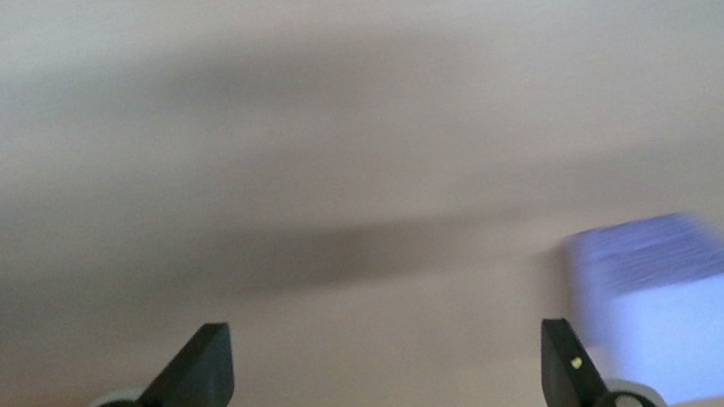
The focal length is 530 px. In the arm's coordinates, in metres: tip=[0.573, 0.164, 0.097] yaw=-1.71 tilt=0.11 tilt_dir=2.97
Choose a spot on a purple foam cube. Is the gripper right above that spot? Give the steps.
Purple foam cube: at (674, 302)
Going straight down, the gripper lands at: (399, 209)
Offset right in the image ≈ 0.115 m
Offset up in the image ≈ -0.022 m
Image right, in the arm's axes = (cos(yaw), sin(yaw)) = (cos(-1.71), sin(-1.71)) = (-0.139, -0.990)
Image up, in the arm's axes = (-sin(yaw), cos(yaw)) = (0.990, -0.139)
Move = offset right × image right + offset up × image up = 0.115 × (-0.139, -0.990) + (-0.022) × (0.990, -0.139) = (-0.038, -0.111) m
Target = tip + move = (0.573, 0.164) + (-0.038, -0.111) = (0.535, 0.053) m
Length of the move = √((-0.038)² + (-0.111)²) = 0.117 m
Lined up (within 0.02 m)? 0.117 ≥ 0.02, so no
